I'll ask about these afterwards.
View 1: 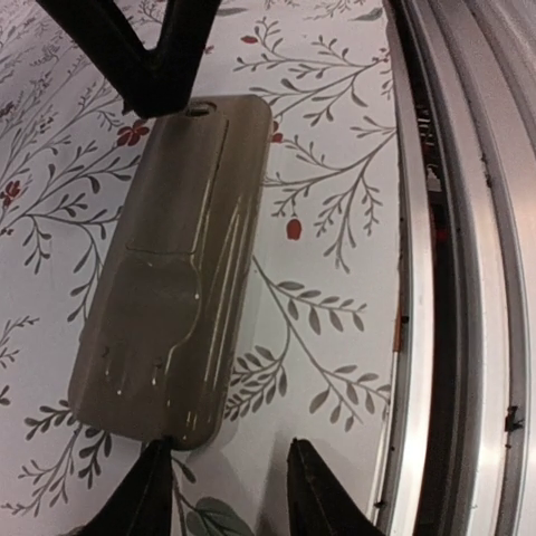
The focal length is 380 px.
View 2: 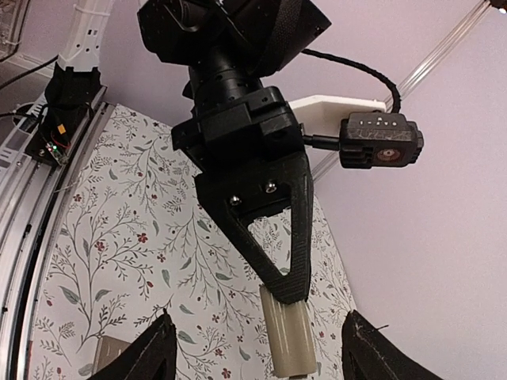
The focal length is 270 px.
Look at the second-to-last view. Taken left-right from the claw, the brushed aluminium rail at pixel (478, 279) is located 8.5 cm to the right.
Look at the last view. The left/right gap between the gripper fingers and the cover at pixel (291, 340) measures 1.8 cm to the right.
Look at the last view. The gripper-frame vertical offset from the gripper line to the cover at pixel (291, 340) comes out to 3.9 cm down.
